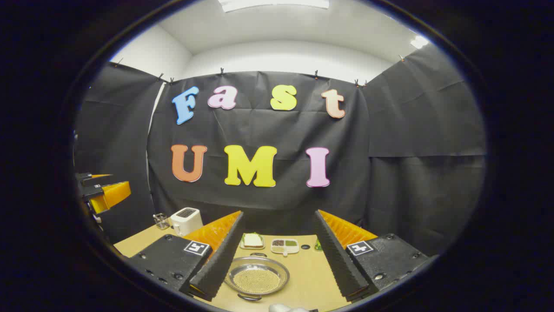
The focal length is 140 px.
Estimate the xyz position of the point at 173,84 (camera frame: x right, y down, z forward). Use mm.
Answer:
(-940, -742, 836)

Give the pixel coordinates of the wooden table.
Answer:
(305, 277)

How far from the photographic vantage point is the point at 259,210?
0.909 m

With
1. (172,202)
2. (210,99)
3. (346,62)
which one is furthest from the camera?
(346,62)

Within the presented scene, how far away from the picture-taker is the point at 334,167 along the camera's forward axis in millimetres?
948

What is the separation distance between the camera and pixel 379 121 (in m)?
0.831

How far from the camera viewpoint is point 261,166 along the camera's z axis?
3.067ft

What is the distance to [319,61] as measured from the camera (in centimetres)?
105.0

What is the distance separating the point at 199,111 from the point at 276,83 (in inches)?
25.90

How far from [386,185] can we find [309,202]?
1.911ft

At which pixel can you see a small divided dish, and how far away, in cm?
(284,245), 65.0 cm

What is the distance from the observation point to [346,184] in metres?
0.934

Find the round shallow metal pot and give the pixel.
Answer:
(258, 276)

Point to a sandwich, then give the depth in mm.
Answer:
[252,240], 655 mm

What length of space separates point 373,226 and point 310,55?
6.101 feet

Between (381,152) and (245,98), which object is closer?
(381,152)

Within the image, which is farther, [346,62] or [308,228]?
[346,62]

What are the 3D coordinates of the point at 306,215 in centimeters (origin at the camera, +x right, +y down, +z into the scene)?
(21.5, 49.0, 91.7)

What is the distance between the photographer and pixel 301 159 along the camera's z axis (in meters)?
0.950

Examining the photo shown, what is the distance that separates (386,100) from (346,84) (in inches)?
16.83

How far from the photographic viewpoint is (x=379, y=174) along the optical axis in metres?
0.818
